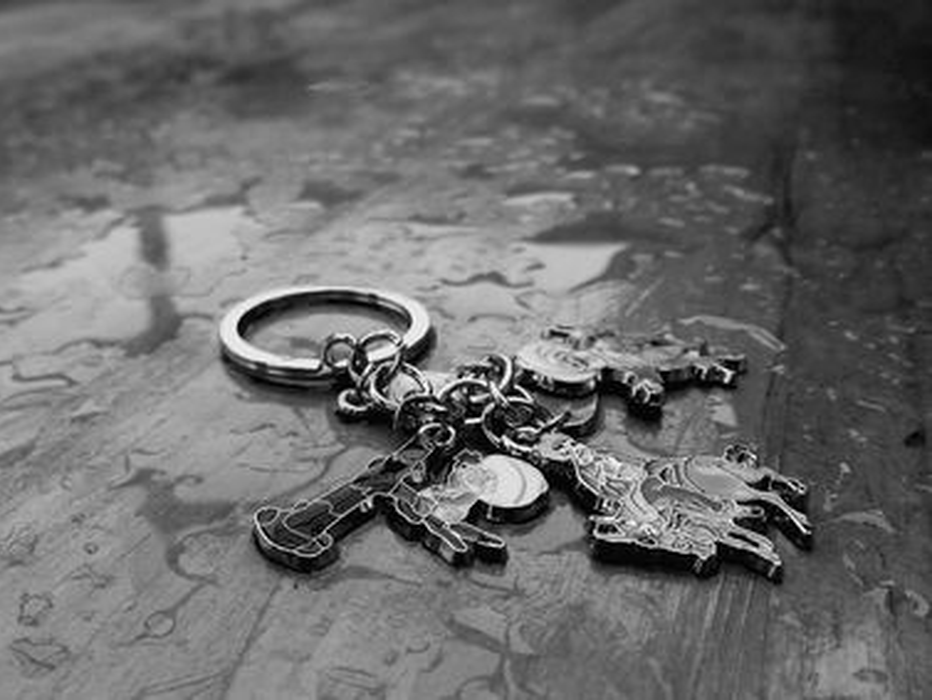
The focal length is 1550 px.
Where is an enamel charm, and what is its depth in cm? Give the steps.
Pixel: (681, 505)
Opposite edges: (525, 451), (809, 530)
Apparent span = √((809 − 525)² + (530 − 451)²) = 295 px
Real span ≈ 3.7 cm
Depth = focal length × real span / apparent span = 1550 × 3.7 / 295 = 19.4 cm
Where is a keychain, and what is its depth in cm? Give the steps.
Pixel: (512, 446)
Opposite edges: (226, 357), (804, 500)
Apparent span = √((804 − 226)² + (500 − 357)²) = 595 px
Real span ≈ 7.9 cm
Depth = focal length × real span / apparent span = 1550 × 7.9 / 595 = 20.6 cm
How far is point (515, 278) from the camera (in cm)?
27.3
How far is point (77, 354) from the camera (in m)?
0.253
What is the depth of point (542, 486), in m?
0.205
